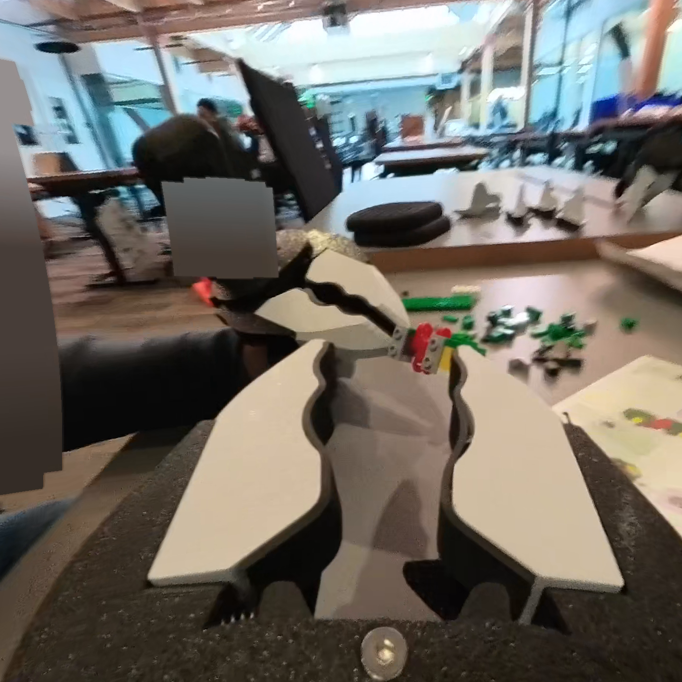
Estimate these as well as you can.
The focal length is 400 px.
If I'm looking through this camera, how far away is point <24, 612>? roughly 19.2 centimeters
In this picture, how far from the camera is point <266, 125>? roughly 94.0 centimeters
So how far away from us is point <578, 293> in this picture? roughly 43.7 centimeters
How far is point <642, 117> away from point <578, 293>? roughly 317.7 centimeters
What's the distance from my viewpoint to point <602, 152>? roughly 400.0 centimeters
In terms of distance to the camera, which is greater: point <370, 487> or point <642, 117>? point <642, 117>
